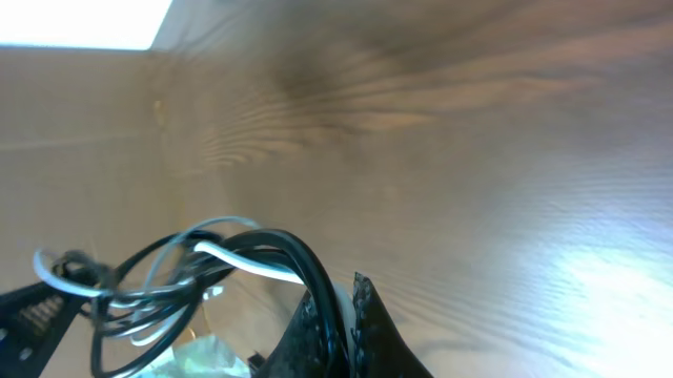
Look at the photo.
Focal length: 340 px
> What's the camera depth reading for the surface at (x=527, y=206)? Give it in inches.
Approximately 8.5 inches.
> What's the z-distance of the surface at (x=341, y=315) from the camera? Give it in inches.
Maybe 2.9 inches.
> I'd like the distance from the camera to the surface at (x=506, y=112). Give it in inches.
Depth: 8.5 inches.
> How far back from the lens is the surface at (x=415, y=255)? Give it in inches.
Roughly 11.8 inches.
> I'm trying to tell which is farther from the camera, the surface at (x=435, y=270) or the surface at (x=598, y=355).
I think the surface at (x=435, y=270).
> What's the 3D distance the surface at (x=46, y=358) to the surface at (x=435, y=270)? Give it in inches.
12.0 inches
